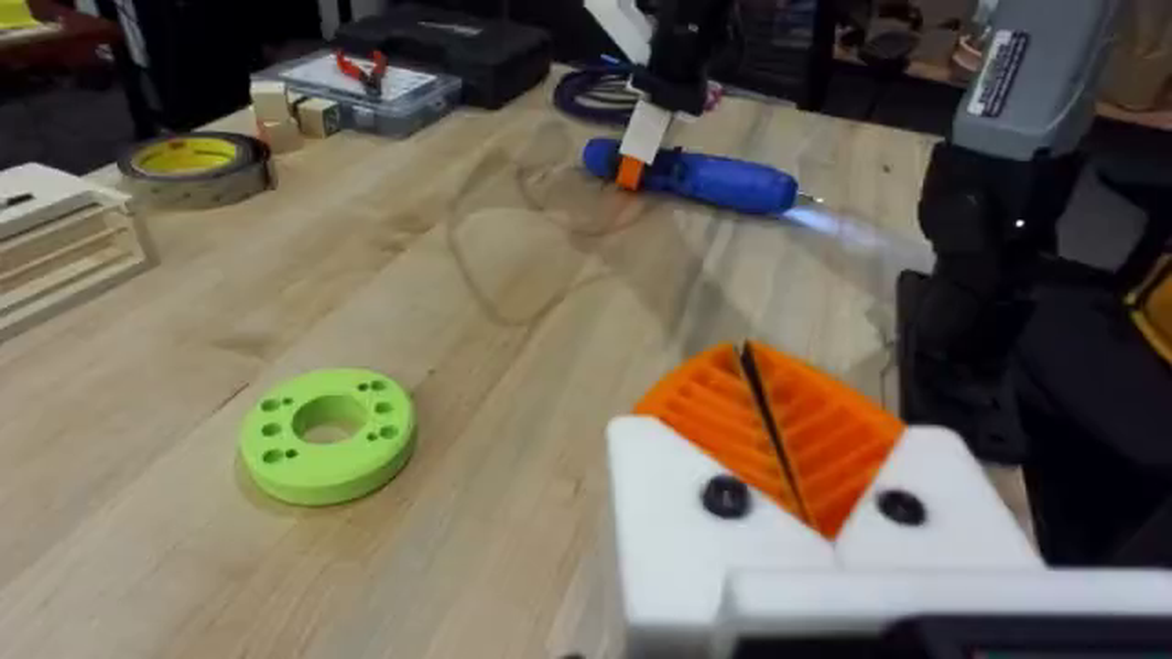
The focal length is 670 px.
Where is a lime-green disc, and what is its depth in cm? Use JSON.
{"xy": [326, 432], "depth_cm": 37.2}
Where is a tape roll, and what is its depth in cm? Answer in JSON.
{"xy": [193, 171], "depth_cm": 58.1}
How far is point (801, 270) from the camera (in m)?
0.56
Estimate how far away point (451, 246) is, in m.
0.55
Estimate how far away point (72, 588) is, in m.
0.29
